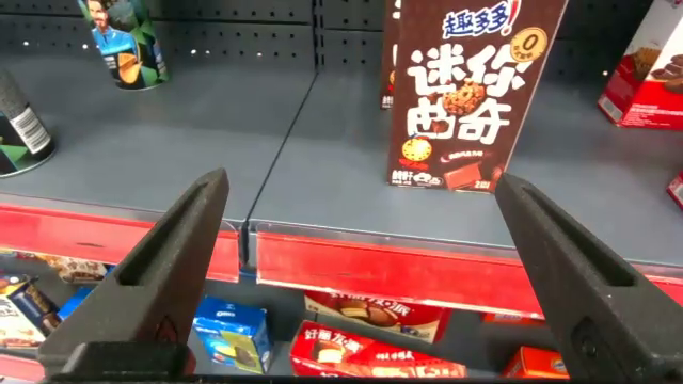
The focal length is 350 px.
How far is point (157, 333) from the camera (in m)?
0.07
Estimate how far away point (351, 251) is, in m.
0.25
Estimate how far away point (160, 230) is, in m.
0.09
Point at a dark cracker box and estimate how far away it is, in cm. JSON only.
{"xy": [475, 43], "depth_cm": 21.0}
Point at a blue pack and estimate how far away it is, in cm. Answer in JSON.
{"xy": [228, 324], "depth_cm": 49.7}
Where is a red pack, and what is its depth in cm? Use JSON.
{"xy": [413, 320], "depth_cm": 57.9}
